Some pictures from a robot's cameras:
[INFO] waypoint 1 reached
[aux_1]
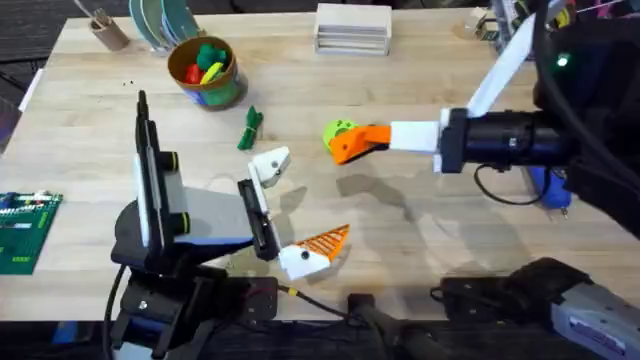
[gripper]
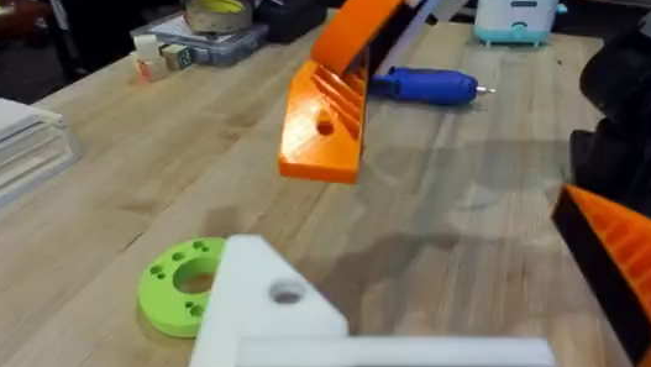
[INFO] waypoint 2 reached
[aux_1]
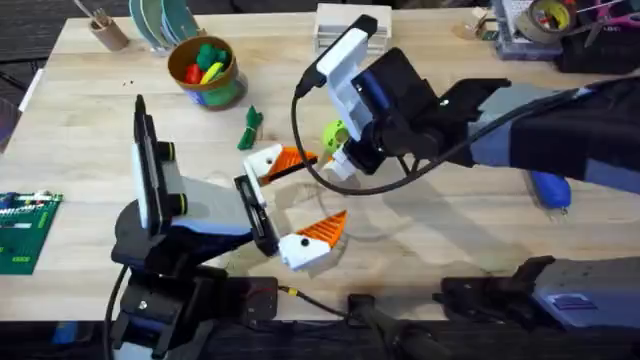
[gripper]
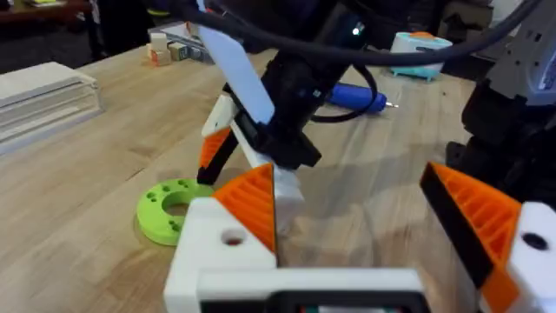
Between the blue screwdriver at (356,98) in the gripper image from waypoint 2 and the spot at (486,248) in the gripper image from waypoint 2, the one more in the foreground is the spot at (486,248) in the gripper image from waypoint 2.
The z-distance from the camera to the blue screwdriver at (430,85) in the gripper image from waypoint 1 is 59.1 centimeters.
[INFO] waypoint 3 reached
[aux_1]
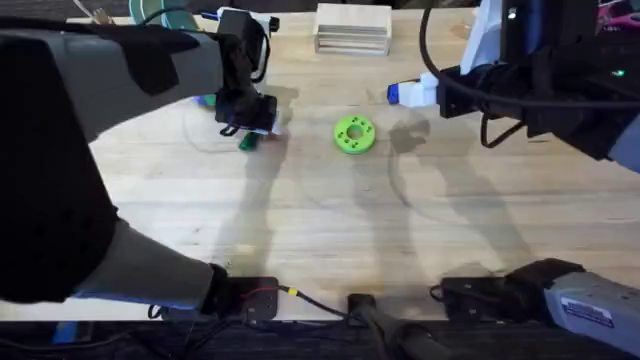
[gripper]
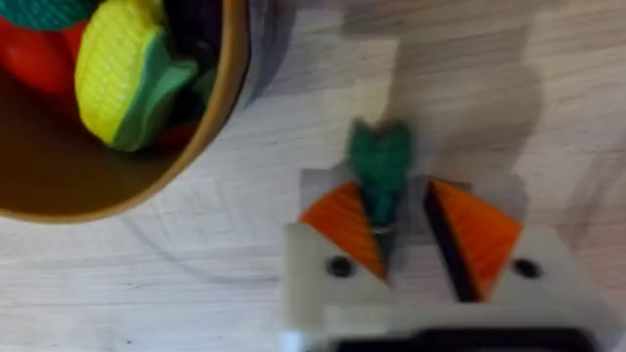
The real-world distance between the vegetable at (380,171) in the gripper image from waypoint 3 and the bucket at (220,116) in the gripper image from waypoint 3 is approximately 10.7 centimeters.
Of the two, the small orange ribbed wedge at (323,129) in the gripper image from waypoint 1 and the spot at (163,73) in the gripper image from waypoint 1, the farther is the spot at (163,73) in the gripper image from waypoint 1.
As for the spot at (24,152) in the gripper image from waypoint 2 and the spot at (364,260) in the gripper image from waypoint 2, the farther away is the spot at (24,152) in the gripper image from waypoint 2.
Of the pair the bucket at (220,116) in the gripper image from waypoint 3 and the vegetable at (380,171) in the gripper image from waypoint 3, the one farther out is the vegetable.
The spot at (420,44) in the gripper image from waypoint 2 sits 74.3 centimeters from the camera.
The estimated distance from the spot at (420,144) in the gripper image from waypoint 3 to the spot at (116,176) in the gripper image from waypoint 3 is 14.7 centimeters.
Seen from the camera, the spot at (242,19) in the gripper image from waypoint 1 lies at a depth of 75.9 centimeters.
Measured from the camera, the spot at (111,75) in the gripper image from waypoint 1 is 70.9 centimeters away.
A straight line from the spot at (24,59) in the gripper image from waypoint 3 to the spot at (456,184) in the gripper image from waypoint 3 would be 20.7 centimeters long.
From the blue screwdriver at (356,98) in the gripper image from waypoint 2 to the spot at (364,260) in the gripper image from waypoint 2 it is 34.2 centimeters.
